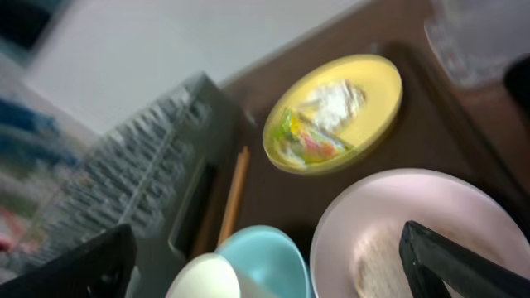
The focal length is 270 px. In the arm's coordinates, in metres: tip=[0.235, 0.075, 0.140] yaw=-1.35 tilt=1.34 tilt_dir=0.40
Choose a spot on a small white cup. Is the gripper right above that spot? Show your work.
Small white cup: at (208, 277)
Where the gripper would land: below the picture
Gap right in the picture ≈ -0.100 m
Gap up in the picture ≈ 0.036 m
Picture right, in the arm's axes = (cos(yaw), sin(yaw)) = (cos(-1.35), sin(-1.35)) = (0.219, -0.976)
Picture up, in the arm's axes = (-sin(yaw), cos(yaw)) = (0.976, 0.219)
Move = gap right × picture right + gap up × picture up = -0.100 × (0.219, -0.976) + 0.036 × (0.976, 0.219) = (0.013, 0.105) m
New position = tip + move = (0.235, 0.075) + (0.013, 0.105) = (0.248, 0.180) m
Distance to move = √(0.013² + 0.105²) = 0.106 m
Lined up (within 0.02 m)? 0.106 ≥ 0.02, so no
